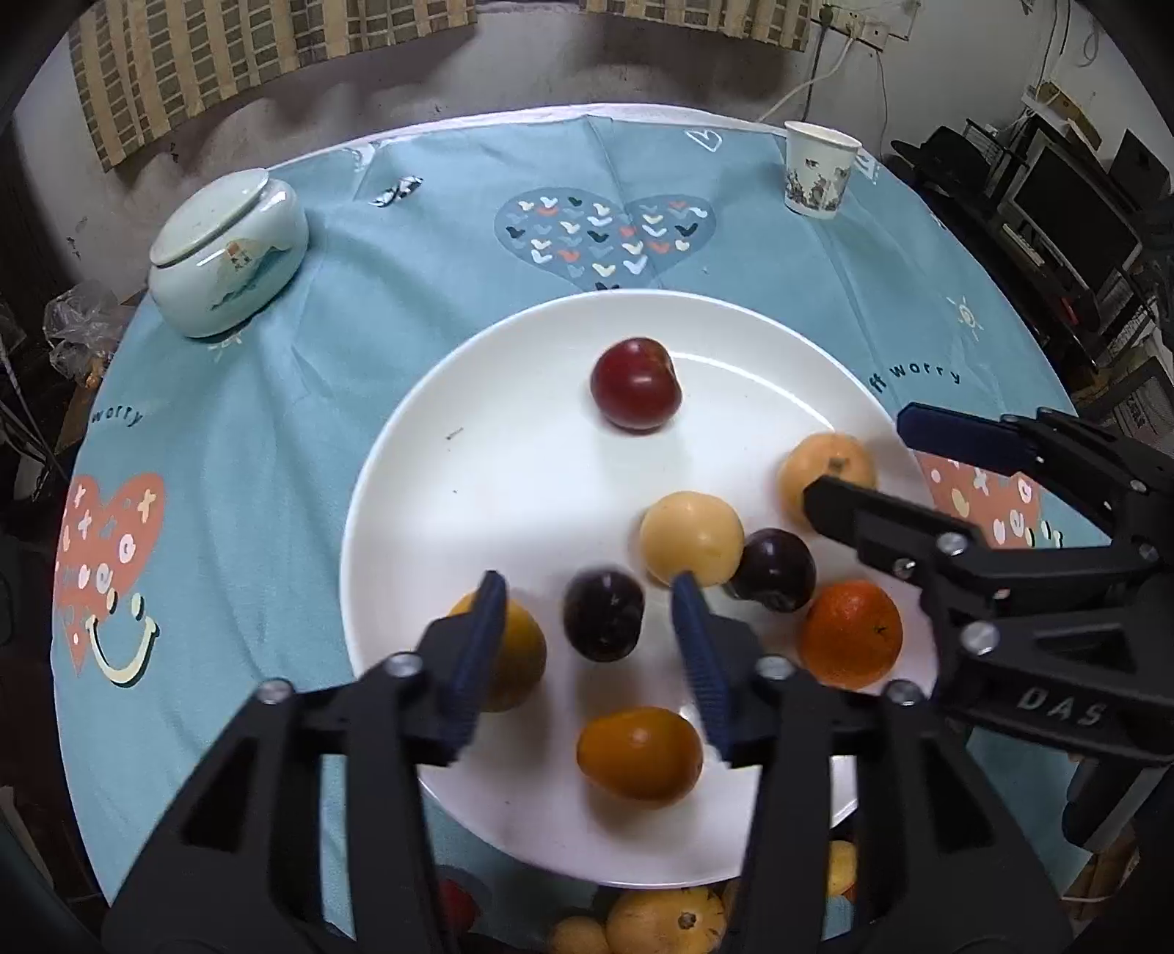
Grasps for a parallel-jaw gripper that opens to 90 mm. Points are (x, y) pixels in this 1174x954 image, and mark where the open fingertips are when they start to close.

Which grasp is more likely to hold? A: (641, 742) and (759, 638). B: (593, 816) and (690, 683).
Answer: B

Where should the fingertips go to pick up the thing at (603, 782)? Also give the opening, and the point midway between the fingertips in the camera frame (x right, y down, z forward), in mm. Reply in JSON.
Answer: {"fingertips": [[574, 799], [696, 693]], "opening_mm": 60, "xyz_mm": [18, 102, 139]}

